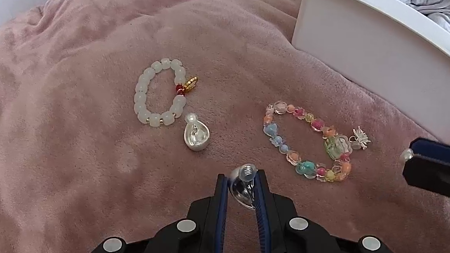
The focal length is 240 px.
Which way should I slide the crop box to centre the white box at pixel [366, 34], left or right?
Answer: right
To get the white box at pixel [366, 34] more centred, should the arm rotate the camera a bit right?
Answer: yes
